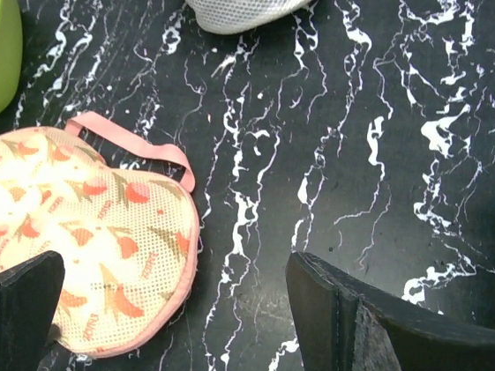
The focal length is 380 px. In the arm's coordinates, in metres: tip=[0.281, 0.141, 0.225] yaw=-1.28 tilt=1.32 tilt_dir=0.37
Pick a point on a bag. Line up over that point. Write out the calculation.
Bag: at (31, 197)
Where the gripper would land: (250, 330)
Gap right in the picture ≈ -0.181 m
Gap up in the picture ≈ 0.116 m
Picture right, in the arm's axes = (cos(yaw), sin(yaw)) = (cos(-1.28), sin(-1.28)) = (0.287, -0.958)
Picture up, in the arm's axes = (-sin(yaw), cos(yaw)) = (0.958, 0.287)
Move = gap right · picture right + gap up · picture up = -0.181 · (0.287, -0.958) + 0.116 · (0.958, 0.287) = (0.059, 0.207) m
Target = tip + move = (0.281, 0.141) + (0.059, 0.207) = (0.340, 0.348) m
Distance to move = √(0.059² + 0.207²) = 0.215 m
Lined up to begin with (within 0.02 m)? 0.215 ≥ 0.02, so no
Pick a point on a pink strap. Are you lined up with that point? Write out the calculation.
Pink strap: at (91, 121)
Where the gripper would land: (250, 330)
Gap right in the picture ≈ -0.166 m
Gap up in the picture ≈ 0.243 m
Picture right, in the arm's axes = (cos(yaw), sin(yaw)) = (cos(-1.28), sin(-1.28)) = (0.287, -0.958)
Picture up, in the arm's axes = (-sin(yaw), cos(yaw)) = (0.958, 0.287)
Move = gap right · picture right + gap up · picture up = -0.166 · (0.287, -0.958) + 0.243 · (0.958, 0.287) = (0.185, 0.229) m
Target = tip + move = (0.281, 0.141) + (0.185, 0.229) = (0.466, 0.370) m
Distance to move = √(0.185² + 0.229²) = 0.294 m
Lined up (within 0.02 m)? 0.294 ≥ 0.02, so no
